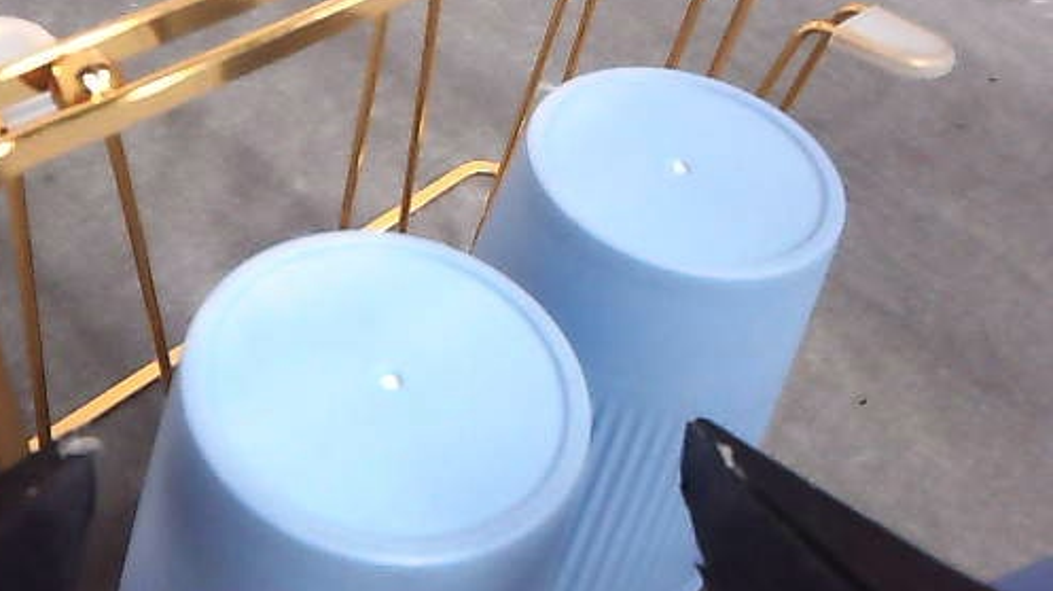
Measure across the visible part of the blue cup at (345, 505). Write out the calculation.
Real span ≈ 5.6 cm
Endpoints: (154, 457), (556, 559)
Span in pixels = √((556 − 154)² + (559 − 457)²) = 415 px
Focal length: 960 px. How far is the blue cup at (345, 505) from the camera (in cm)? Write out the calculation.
Distance from the camera = focal length × real span / span in pixels = 960 × 5.6 / 415 = 13.0 cm
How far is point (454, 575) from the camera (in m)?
0.115
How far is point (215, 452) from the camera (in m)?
0.119
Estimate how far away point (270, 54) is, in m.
0.139
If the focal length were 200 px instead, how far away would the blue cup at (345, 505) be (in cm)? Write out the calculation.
Distance from the camera = focal length × real span / span in pixels = 200 × 5.6 / 415 = 2.7 cm
